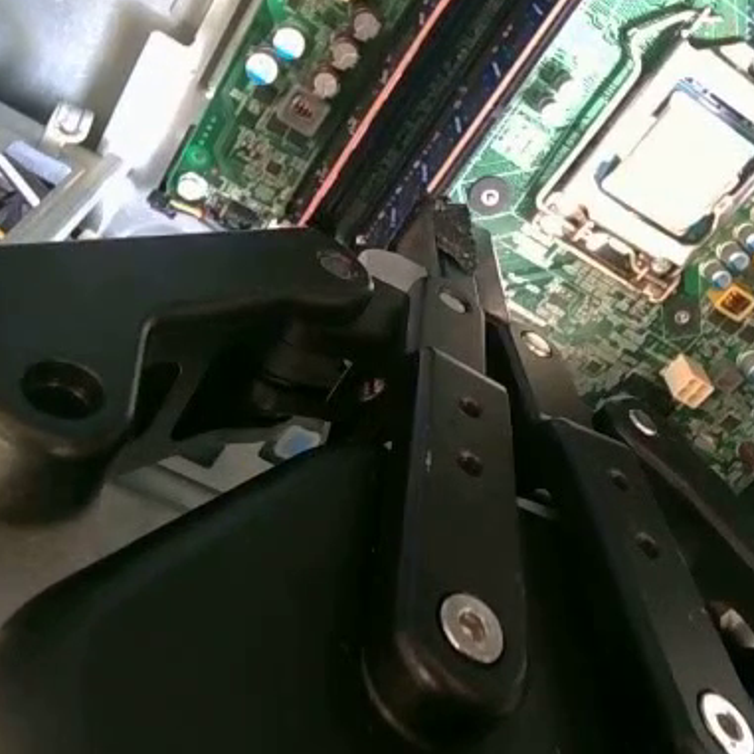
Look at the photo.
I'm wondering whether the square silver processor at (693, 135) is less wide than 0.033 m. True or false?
false
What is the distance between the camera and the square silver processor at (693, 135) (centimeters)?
approx. 21.4 cm
